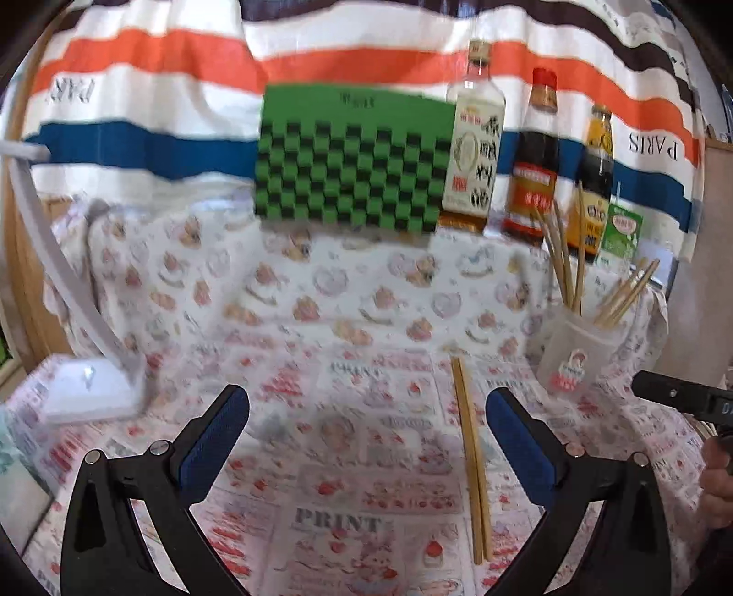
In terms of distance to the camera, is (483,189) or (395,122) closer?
(395,122)

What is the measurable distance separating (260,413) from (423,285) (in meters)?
0.207

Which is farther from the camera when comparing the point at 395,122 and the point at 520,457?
the point at 395,122

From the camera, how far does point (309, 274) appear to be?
0.950 feet

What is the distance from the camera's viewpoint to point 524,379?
0.298 metres

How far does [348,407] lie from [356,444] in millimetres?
41

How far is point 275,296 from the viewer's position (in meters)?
0.301

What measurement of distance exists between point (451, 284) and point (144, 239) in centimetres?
37.8

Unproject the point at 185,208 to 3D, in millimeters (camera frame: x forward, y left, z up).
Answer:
(266, 210, 114)

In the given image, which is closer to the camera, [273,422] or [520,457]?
[520,457]

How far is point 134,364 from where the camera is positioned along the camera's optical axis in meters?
0.205

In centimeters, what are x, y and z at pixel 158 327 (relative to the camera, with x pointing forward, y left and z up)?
(31.9, 29.0, -2.9)

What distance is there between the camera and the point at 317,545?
0.393 feet

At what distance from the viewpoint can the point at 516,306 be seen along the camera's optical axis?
31.5 centimetres

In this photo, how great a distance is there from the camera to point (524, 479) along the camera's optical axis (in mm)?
66

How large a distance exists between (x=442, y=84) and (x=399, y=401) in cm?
40.6

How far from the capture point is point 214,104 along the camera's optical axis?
226 millimetres

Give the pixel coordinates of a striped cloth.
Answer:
(137, 101)
